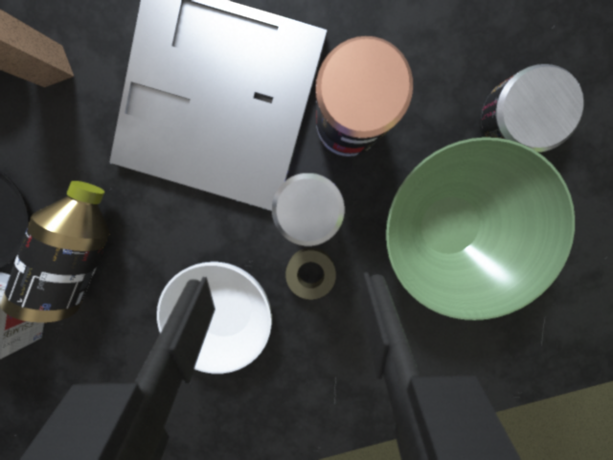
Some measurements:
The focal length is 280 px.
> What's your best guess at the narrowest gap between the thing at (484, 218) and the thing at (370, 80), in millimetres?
43
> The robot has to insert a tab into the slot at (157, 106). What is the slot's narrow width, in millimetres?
36
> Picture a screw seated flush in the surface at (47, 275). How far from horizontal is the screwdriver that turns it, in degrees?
61
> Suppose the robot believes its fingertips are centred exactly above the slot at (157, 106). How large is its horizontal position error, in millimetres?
219
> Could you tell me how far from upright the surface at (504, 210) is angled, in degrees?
47
